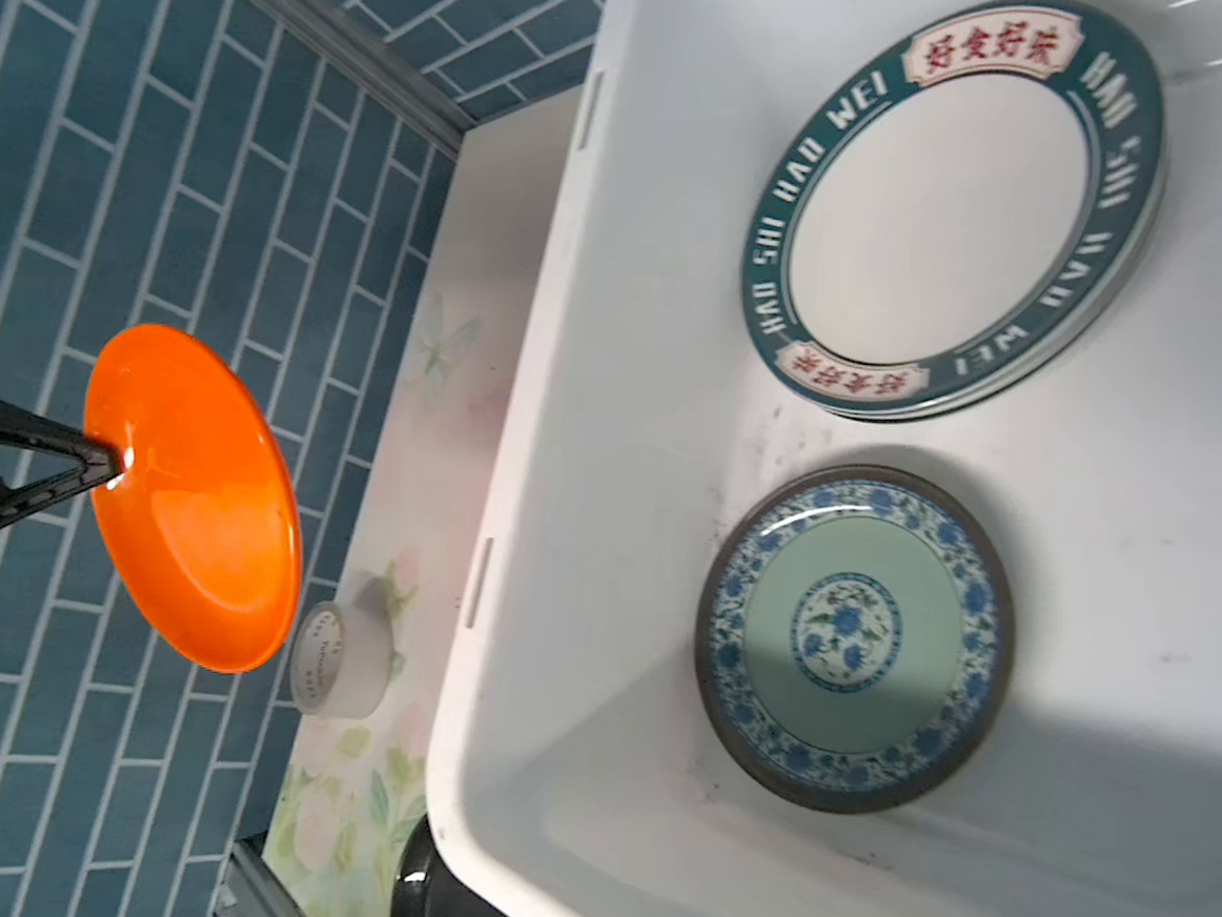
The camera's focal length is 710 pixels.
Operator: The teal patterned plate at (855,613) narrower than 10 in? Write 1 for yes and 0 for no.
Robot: 1
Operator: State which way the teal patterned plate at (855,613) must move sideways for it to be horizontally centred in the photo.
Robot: left
